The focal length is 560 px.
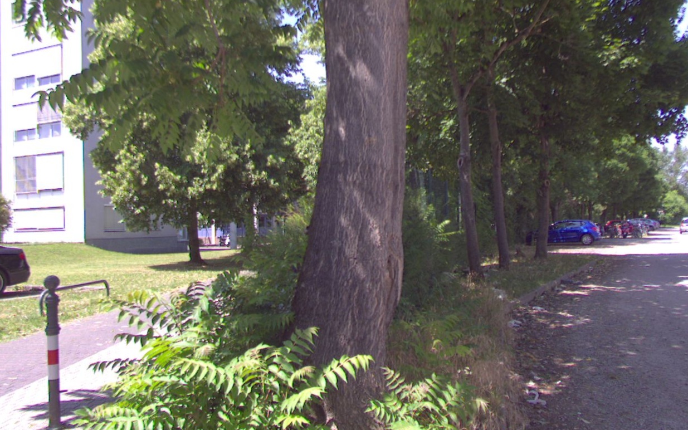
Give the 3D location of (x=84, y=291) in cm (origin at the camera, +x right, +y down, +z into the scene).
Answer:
(-537, 153, 1155)

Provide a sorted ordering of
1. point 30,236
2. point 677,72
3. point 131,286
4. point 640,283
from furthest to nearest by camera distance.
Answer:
1. point 30,236
2. point 677,72
3. point 131,286
4. point 640,283

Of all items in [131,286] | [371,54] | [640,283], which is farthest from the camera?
[131,286]

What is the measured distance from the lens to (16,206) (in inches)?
1327

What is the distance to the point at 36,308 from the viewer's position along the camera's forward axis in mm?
9012

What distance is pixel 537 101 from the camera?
1215 cm

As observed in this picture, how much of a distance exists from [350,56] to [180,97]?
146cm

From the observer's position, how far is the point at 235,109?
404 centimetres

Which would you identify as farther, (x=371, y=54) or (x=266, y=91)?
(x=266, y=91)

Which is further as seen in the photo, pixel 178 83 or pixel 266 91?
pixel 266 91

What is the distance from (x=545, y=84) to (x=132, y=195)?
12548mm

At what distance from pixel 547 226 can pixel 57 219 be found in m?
27.5

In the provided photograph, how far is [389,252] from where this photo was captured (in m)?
2.84

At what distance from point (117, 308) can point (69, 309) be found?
2.61 ft

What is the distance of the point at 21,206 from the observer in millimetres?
33492

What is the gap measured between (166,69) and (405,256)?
6.59 feet

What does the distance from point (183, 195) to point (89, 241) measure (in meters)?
17.6

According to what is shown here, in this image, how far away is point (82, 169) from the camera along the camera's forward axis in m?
31.4

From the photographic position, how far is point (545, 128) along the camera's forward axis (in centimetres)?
1525

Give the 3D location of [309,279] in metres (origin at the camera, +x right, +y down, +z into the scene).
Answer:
(-0.34, 0.61, 5.40)

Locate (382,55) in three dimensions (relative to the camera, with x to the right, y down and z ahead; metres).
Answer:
(0.20, -0.81, 2.90)

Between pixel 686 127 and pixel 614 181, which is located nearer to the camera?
pixel 686 127

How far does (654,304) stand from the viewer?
8825mm
